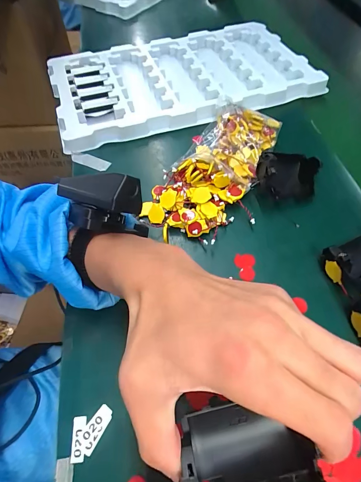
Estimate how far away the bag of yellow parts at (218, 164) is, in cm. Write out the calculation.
Edge pixels: (258, 112), (164, 242)
Physical size ≈ 20.5 cm
Apparent size = √((258 - 164)² + (242 - 112)²) = 160 px
Focal length ≈ 290 px
Distance from the camera = focal length · physical size / apparent size = 290 · 20.5 / 160 = 37.2 cm
